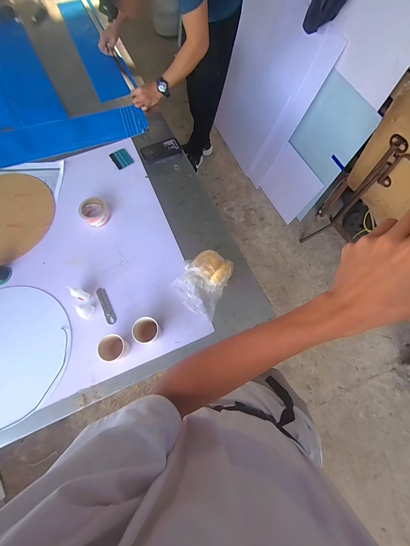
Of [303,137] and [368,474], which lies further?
[303,137]

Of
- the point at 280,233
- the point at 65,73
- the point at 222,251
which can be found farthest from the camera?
the point at 280,233

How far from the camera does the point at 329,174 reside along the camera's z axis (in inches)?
54.86

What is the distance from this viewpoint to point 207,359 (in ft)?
1.008

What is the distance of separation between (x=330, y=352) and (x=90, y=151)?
64.50 inches

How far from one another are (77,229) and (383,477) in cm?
185.6

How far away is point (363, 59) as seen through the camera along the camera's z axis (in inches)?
42.74

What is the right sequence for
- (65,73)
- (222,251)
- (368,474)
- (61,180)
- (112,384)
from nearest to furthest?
(112,384)
(222,251)
(61,180)
(65,73)
(368,474)

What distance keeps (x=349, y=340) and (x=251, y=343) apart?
1.509 m

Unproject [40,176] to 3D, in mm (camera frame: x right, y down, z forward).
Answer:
(-656, -384, 940)

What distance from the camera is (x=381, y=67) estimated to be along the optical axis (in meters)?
1.037

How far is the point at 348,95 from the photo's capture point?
3.816 feet

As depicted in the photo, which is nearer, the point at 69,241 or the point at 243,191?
the point at 69,241

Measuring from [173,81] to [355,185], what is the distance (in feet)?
3.529

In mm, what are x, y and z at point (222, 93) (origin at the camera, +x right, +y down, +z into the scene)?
(109, -1143, 1507)

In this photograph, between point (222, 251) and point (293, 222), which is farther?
point (293, 222)

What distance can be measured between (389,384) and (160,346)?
1368 mm

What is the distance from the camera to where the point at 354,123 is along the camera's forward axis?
3.882 ft

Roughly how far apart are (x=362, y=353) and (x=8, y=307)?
1795 millimetres

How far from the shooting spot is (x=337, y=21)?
43.06 inches

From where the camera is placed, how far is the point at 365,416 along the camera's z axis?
1.309m

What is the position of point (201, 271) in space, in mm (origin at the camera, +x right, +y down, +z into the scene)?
(-10, -6, 736)

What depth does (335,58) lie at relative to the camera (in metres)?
1.169
